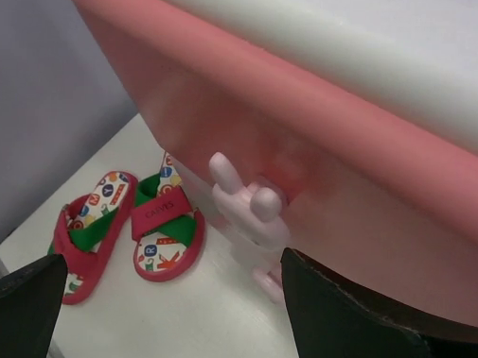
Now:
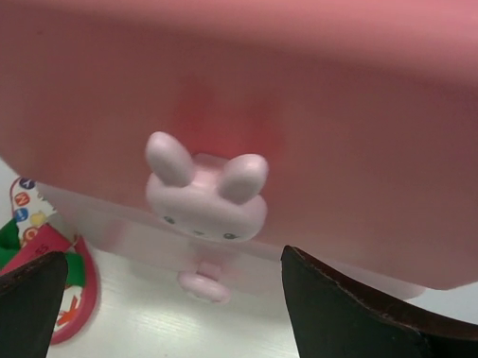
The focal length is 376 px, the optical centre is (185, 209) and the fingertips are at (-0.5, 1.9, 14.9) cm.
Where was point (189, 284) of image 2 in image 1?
[258, 281]
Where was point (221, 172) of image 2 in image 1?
[254, 194]
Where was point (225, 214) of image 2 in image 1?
[253, 225]
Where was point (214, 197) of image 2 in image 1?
[248, 210]
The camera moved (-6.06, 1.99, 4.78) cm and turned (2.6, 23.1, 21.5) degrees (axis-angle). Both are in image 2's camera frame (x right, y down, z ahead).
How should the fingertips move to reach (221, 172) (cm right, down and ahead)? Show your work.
Match in image 1: (254, 194)
Lens distortion: small
Corrected for the turn = (254, 194) rotated by (-2.6, -23.1, -21.5) degrees = (97, 215)
Shift in x = 97 - 221 = -124 px
Pixels from centre = 97 - 185 = -88 px
Depth = (focal length * move right - pixels from centre * move ahead) / shift = (376 * (-6.06) - (-88) * 4.78) / (-124) = (-2278.56 - (-420.64)) / (-124) = -1857.92 / (-124) = 15.0 cm
Right of the camera = (x - centre x) * depth / focal length = (221 - 185) * 15.0 / 376 = 1.4 cm
Down from the camera = (y - centre y) * depth / focal length = (172 - 209) * 15.0 / 376 = -1.5 cm
From the fingertips = (right, down, depth) - fingertips = (1.4, -1.5, 15.0) - (-0.5, 1.9, 14.9) = (1.9, -3.4, 0.1) cm
Between the fingers? no
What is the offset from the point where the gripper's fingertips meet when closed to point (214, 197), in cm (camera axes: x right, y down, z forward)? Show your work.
Match in image 1: (248, 210)
Lens distortion: small
Corrected for the turn = (248, 210) rotated by (-2.6, -23.1, -21.5) degrees = (97, 232)
Shift in x = 97 - 214 = -117 px
Pixels from centre = 97 - 185 = -88 px
Depth = (focal length * move right - pixels from centre * move ahead) / shift = (376 * (-6.06) - (-88) * 4.78) / (-117) = (-2278.56 - (-420.64)) / (-117) = -1857.92 / (-117) = 15.9 cm
Right of the camera = (x - centre x) * depth / focal length = (214 - 185) * 15.9 / 376 = 1.2 cm
Down from the camera = (y - centre y) * depth / focal length = (197 - 209) * 15.9 / 376 = -0.5 cm
From the fingertips = (right, down, depth) - fingertips = (1.2, -0.5, 15.9) - (-0.5, 1.9, 14.9) = (1.7, -2.4, 1.0) cm
Between the fingers? no
